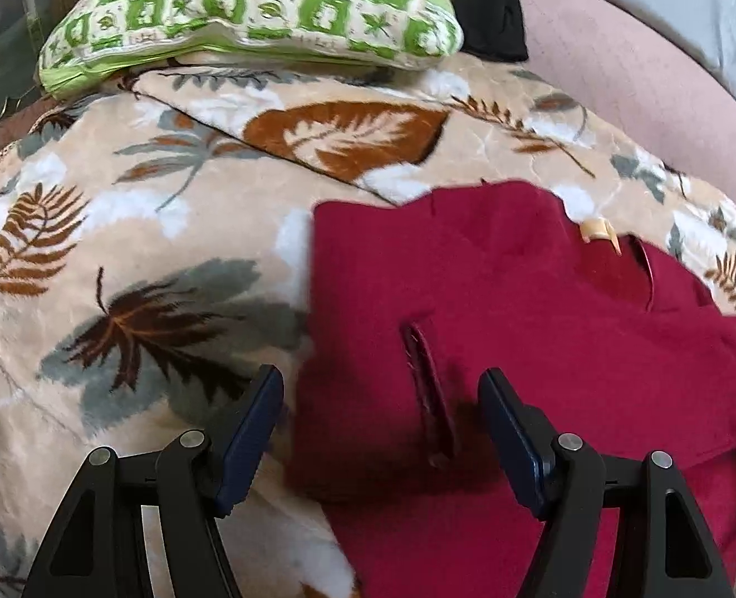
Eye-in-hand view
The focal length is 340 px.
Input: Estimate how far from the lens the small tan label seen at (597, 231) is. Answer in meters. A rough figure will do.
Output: ~0.23 meters.
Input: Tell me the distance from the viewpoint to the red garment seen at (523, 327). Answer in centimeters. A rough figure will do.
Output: ~16 centimeters.
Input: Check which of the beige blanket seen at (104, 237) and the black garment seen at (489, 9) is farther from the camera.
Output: The black garment.
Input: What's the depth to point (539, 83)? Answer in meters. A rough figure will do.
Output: ~0.31 meters.
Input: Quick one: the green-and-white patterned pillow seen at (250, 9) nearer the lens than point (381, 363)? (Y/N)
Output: N.
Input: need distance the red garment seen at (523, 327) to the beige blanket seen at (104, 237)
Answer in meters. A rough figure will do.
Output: ~0.27 meters.
